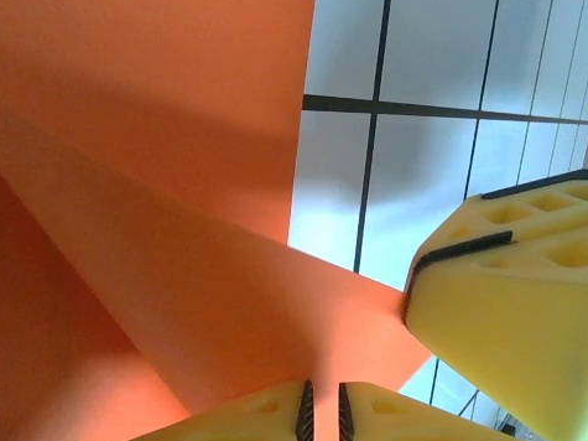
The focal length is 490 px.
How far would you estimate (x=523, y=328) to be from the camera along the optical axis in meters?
0.085

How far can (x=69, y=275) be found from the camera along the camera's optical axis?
0.085 meters

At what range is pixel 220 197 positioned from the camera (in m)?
0.109

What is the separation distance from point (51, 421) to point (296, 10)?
0.099 meters

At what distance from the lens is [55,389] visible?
0.088m

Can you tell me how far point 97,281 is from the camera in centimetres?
8.4

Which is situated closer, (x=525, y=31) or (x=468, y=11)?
(x=468, y=11)

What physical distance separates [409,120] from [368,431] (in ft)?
0.414

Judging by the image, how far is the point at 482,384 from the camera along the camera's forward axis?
0.294ft

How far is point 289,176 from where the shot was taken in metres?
0.126

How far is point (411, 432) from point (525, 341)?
0.098 ft

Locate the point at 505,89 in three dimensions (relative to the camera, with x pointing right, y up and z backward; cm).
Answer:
(11.2, 6.9, -25.4)

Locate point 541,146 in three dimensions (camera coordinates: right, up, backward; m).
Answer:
(0.183, 0.054, -0.351)

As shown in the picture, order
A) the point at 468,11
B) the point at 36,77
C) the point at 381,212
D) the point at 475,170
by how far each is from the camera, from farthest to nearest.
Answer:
the point at 475,170 > the point at 468,11 > the point at 381,212 > the point at 36,77

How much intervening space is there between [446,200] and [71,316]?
6.81 inches

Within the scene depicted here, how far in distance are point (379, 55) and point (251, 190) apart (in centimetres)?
6.4

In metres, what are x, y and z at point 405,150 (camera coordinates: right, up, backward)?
(0.040, 0.025, -0.175)

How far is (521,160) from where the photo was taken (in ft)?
1.029

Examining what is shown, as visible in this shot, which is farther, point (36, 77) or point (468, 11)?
point (468, 11)

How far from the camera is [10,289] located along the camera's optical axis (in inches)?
3.07

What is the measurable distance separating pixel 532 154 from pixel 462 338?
28.7 cm

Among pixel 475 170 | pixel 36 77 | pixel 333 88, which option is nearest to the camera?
pixel 36 77
